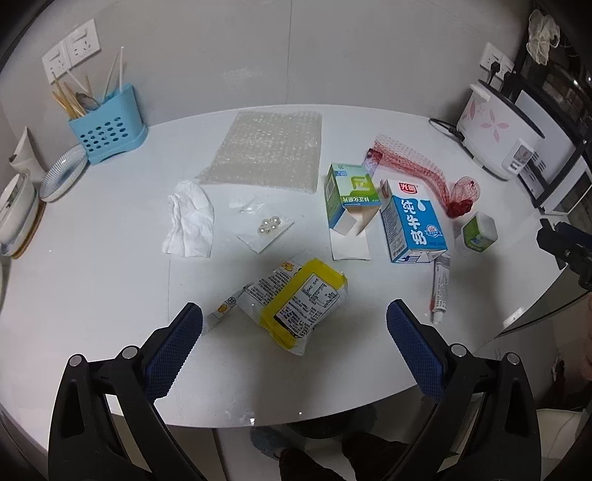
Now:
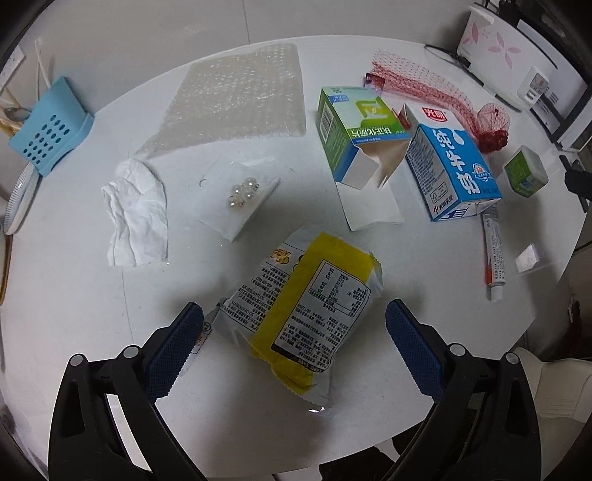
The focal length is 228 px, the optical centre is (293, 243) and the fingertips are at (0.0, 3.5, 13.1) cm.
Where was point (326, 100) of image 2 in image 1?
[332, 173]
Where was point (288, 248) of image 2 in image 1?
[292, 262]
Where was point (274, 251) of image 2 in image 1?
[284, 263]
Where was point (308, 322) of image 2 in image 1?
[297, 307]
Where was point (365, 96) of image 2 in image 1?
[359, 172]
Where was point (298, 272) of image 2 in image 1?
[297, 277]
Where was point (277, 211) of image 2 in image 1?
[289, 240]
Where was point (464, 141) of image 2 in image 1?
[426, 209]
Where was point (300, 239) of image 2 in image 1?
[301, 259]
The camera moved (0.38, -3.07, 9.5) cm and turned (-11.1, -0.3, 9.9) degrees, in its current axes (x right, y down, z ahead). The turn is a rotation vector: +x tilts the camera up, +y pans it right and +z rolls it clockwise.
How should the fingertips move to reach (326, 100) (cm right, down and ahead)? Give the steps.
Match in image 1: (332, 173)
Lens distortion: too large to triangulate
Depth by eye ~ 15.9 cm
Right of the camera ~ 2.7 cm
Down from the camera ~ -11.7 cm
From the fingertips = (right, down, depth) - fingertips = (2.7, -11.7, 15.9) - (0.0, 3.5, 13.1) = (2.7, -15.2, 2.8) cm
Between the fingers? no
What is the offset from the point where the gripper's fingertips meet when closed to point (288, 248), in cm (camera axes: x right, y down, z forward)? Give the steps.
Match in image 1: (292, 262)
Lens distortion: small
With the camera's turn undone = (292, 262) rotated by (11.1, 0.3, -9.9) degrees = (293, 218)
Disparity in y = 218 - 248 = -30 px
Pixels from centre = 218 - 243 = -25 px
Depth = (focal length * move down - pixels from centre * move ahead) / disparity = (228 * (-3.07) - (-25) * 9.5) / (-30) = (-699.96 - (-237.5)) / (-30) = -462.46 / (-30) = 15.4 cm
Right of the camera = (x - centre x) * depth / focal length = (288 - 293) * 15.4 / 228 = -0.3 cm
Down from the camera = (y - centre y) * depth / focal length = (248 - 243) * 15.4 / 228 = 0.3 cm
From the fingertips = (right, down, depth) - fingertips = (-0.3, 0.3, 15.4) - (0.0, 3.5, 13.1) = (-0.3, -3.2, 2.3) cm
Between the fingers? no
